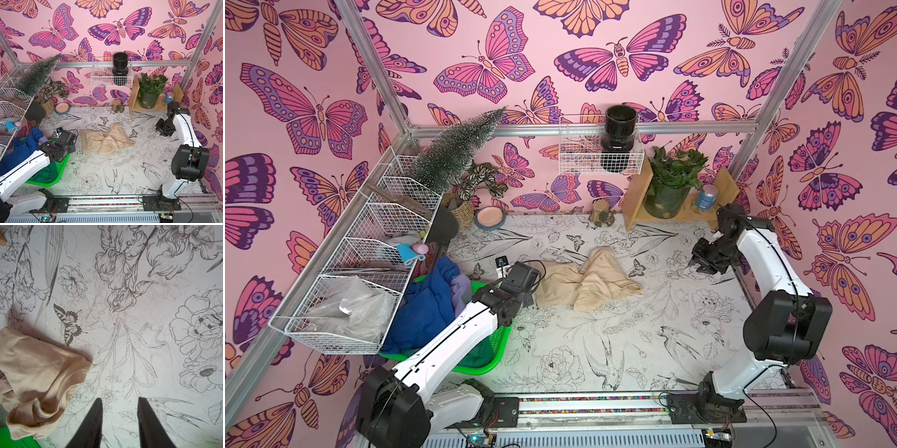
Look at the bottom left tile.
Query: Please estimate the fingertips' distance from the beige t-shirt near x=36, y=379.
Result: 25.5 cm.
